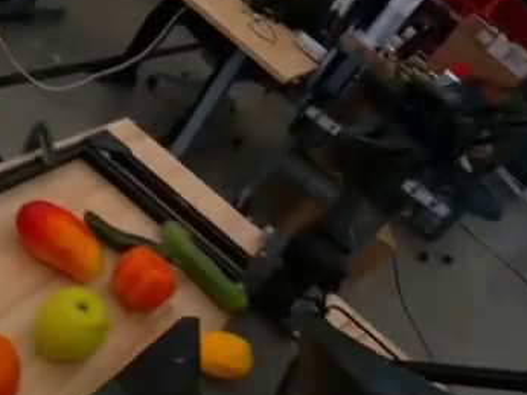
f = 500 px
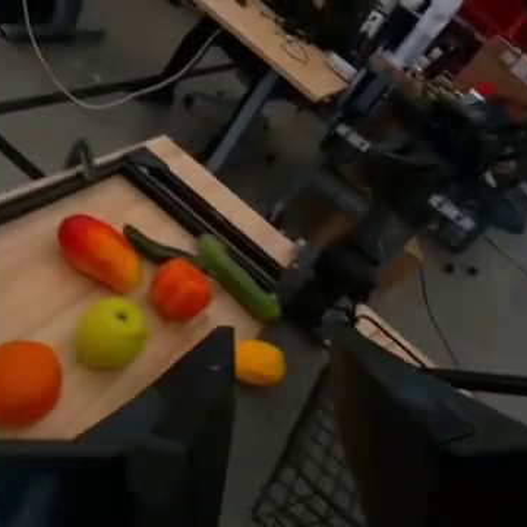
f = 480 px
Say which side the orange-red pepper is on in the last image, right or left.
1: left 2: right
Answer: 1
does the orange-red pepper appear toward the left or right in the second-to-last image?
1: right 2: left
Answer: 2
